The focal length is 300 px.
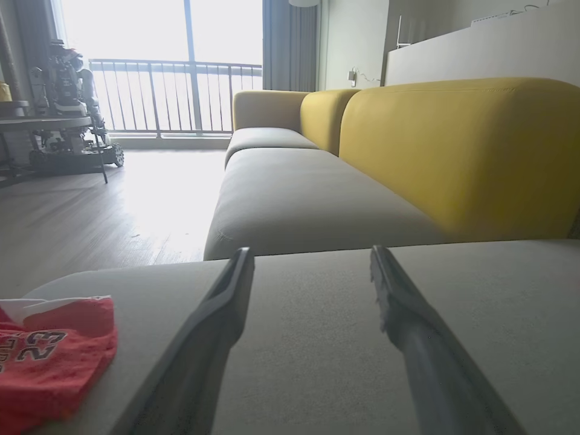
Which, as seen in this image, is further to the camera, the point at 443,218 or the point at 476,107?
the point at 443,218

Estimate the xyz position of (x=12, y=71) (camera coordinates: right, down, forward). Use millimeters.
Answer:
(-2213, -1164, 2335)

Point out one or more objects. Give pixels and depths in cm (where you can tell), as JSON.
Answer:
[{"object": "tall glass window", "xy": [124, 30]}, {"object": "pale wooden floor", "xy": [75, 224], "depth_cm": 148.7}, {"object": "grey curtain", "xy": [289, 41], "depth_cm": 311.0}, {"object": "metal rail", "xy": [171, 96], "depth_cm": 329.9}]

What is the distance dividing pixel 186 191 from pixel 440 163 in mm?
1624

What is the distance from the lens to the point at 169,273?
433mm

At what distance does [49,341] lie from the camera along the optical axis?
274 mm

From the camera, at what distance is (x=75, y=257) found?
120.1cm

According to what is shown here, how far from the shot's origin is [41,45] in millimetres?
2690

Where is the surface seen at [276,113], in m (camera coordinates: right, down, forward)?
(-0.120, -0.904, 2.572)

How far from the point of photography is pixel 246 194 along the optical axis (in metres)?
0.815

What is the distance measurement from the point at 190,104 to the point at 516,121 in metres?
3.377

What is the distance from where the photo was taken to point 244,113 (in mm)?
2603

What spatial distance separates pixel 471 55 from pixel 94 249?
1656 mm

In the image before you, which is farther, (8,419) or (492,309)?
(492,309)

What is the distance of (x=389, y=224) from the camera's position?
2.252 feet

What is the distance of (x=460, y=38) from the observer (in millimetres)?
1068

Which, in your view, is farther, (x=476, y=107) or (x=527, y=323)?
(x=476, y=107)

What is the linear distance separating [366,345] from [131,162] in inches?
115.82
